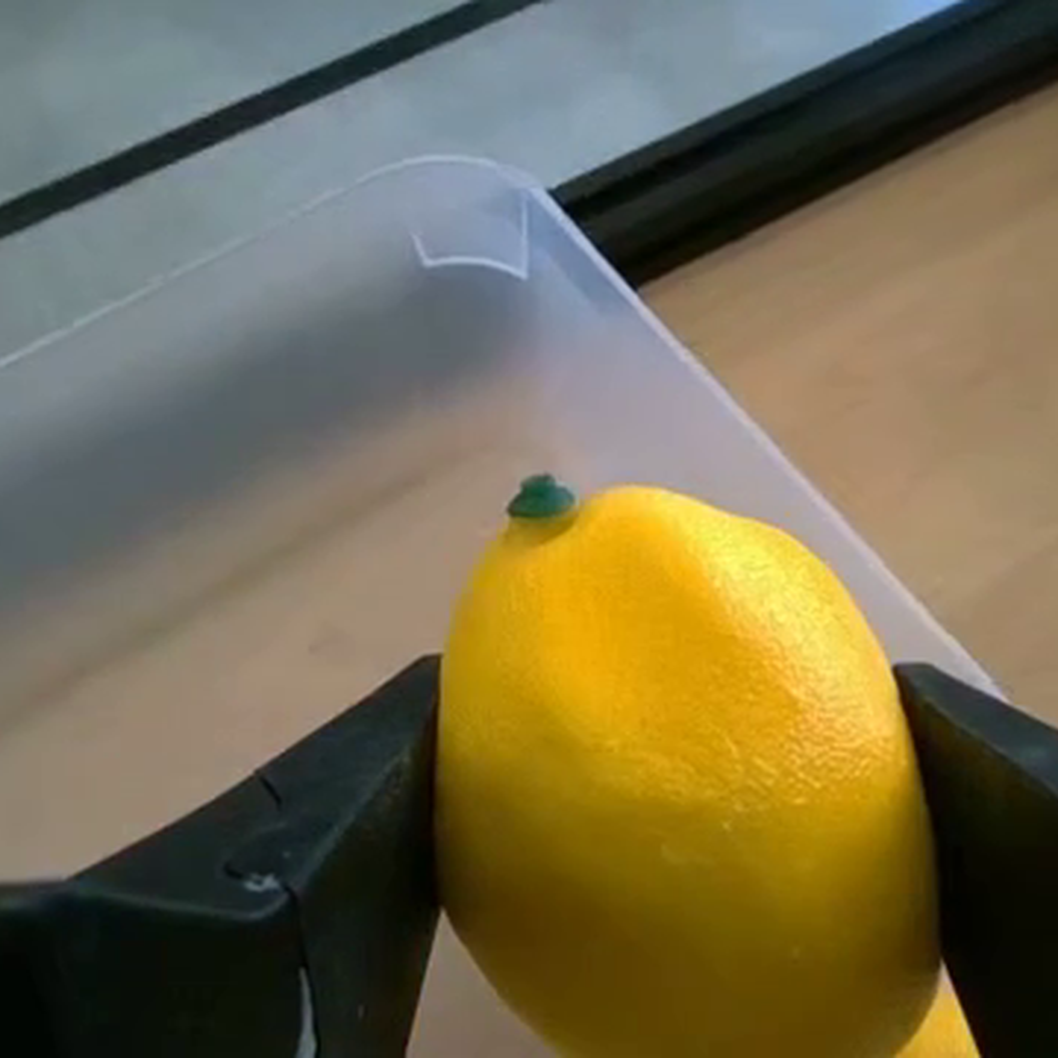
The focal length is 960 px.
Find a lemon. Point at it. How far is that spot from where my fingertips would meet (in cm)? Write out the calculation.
Where the fingertips would meet: at (687, 705), depth ≈ 11.0 cm
Lemon: at (686, 821), depth ≈ 7.9 cm
Ahead = object depth − fingertip depth = 7.9 − 11.0 = -3.1 cm
Right of the fingertips ≈ -0.3 cm
Down from the fingertips ≈ 0.4 cm
Total distance = √(ahead² + right² + down²) = √((-3.1)² + (-0.3)² + 0.4²) = 3.1 cm
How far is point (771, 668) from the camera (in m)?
0.09
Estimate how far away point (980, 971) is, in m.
0.08
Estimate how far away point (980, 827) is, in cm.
8.3
